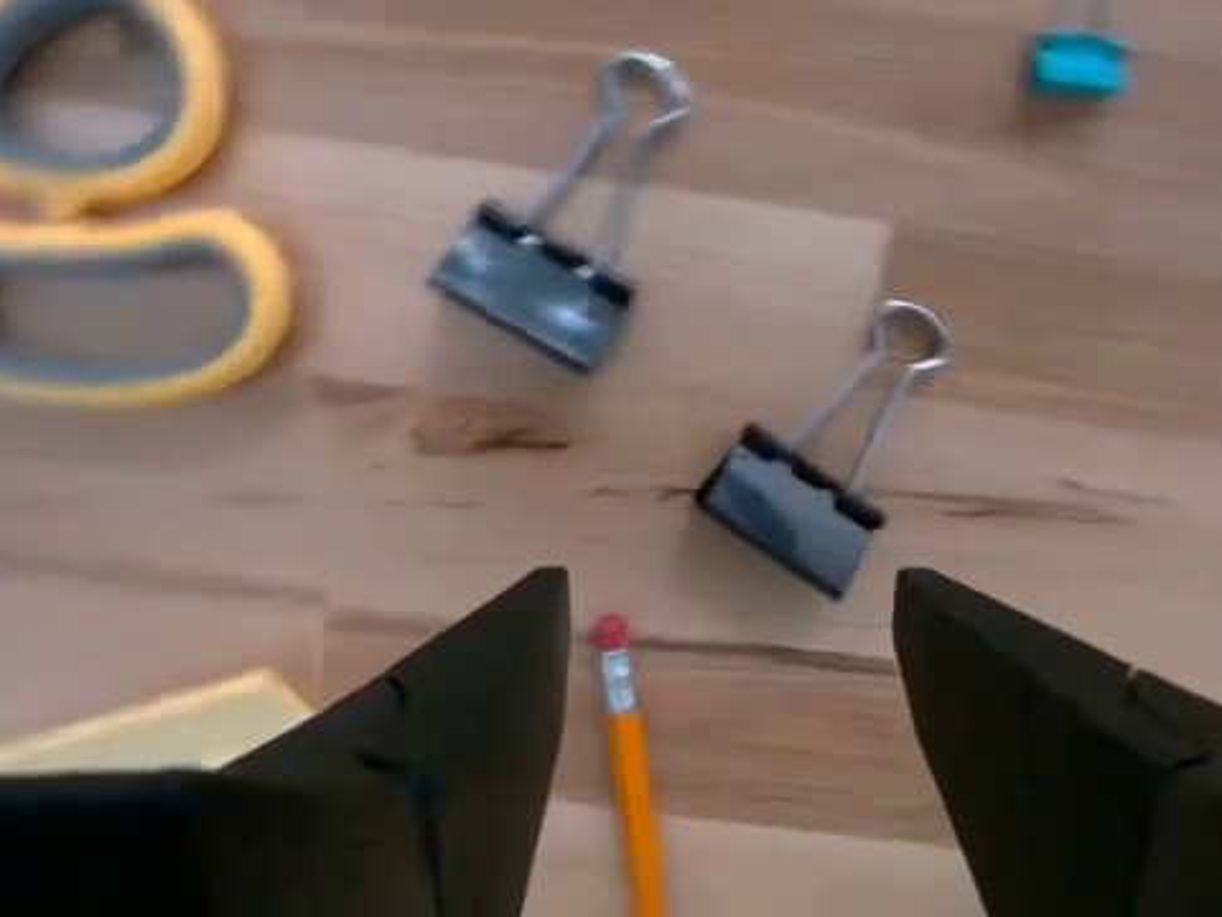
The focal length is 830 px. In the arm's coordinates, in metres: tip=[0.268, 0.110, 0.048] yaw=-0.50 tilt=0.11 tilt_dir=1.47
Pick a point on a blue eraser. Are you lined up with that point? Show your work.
Blue eraser: at (1078, 62)
Spot straight below the gripper: (731, 486)
Error right in the image ≈ 0.060 m
Error up in the image ≈ 0.076 m
Image right, in the arm's axes = (cos(yaw), sin(yaw)) = (cos(-0.50), sin(-0.50)) = (0.878, -0.479)
Image up, in the arm's axes = (-sin(yaw), cos(yaw)) = (0.479, 0.878)
Move = error right · image right + error up · image up = 0.060 · (0.878, -0.479) + 0.076 · (0.479, 0.878) = (0.089, 0.038) m
Target = tip + move = (0.268, 0.110) + (0.089, 0.038) = (0.357, 0.148) m
Length of the move = √(0.089² + 0.038²) = 0.097 m
Lined up (within 0.02 m)? 0.097 ≥ 0.02, so no
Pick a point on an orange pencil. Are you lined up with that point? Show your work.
Orange pencil: at (627, 739)
Spot straight below the gripper: (731, 486)
Error right in the image ≈ -0.020 m
Error up in the image ≈ -0.058 m
Image right, in the arm's axes = (cos(yaw), sin(yaw)) = (cos(-0.50), sin(-0.50)) = (0.878, -0.479)
Image up, in the arm's axes = (-sin(yaw), cos(yaw)) = (0.479, 0.878)
Move = error right · image right + error up · image up = -0.020 · (0.878, -0.479) + (-0.058) · (0.479, 0.878) = (-0.045, -0.041) m
Target = tip + move = (0.268, 0.110) + (-0.045, -0.041) = (0.223, 0.069) m
Length of the move = √((-0.045)² + (-0.041)²) = 0.061 m
Lined up (within 0.02 m)? 0.061 ≥ 0.02, so no
